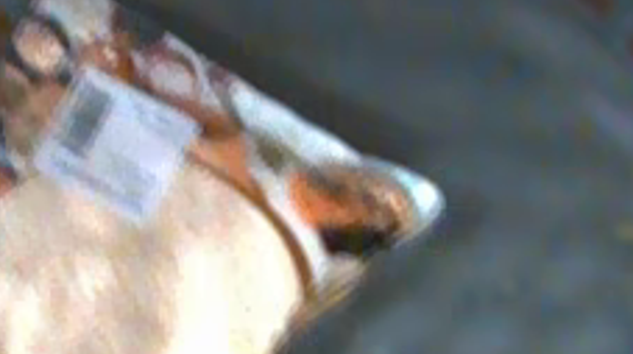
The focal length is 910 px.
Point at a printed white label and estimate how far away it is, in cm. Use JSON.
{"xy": [118, 135], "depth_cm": 31.0}
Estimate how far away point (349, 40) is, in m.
0.317
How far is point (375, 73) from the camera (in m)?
0.316
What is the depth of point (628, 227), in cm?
30.0
